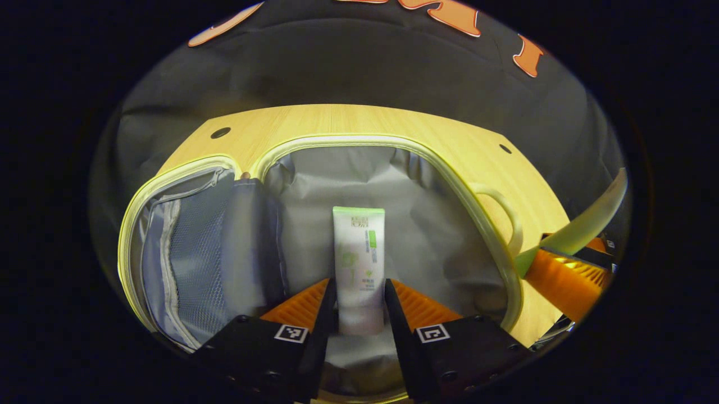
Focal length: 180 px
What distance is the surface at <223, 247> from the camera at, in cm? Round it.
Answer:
About 10cm.
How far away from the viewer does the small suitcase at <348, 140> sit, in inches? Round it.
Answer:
It's 8in away.
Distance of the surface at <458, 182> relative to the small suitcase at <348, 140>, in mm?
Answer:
Straight line: 140mm.
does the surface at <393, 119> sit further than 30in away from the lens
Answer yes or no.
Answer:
No.
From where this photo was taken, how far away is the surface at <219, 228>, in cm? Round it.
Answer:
Around 13cm.
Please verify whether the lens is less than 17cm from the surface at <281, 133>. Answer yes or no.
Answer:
No.
